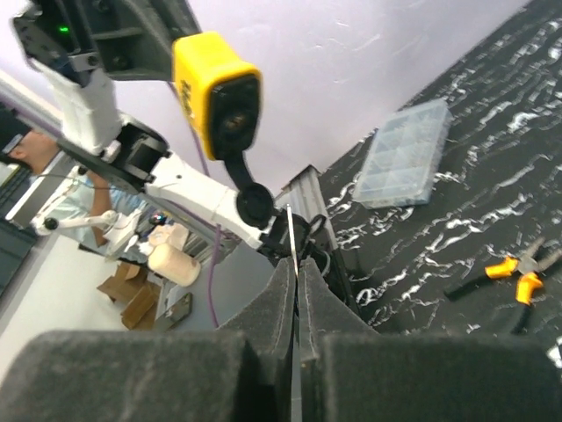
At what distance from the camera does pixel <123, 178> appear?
About 55.0 centimeters.
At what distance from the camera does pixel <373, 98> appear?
About 82.9 centimeters.
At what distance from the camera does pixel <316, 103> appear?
About 82.9 centimeters.
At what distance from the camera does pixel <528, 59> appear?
About 61.5 centimeters.
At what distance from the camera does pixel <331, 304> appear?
About 9.5 centimeters.
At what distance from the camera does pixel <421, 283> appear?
About 51.9 centimeters.
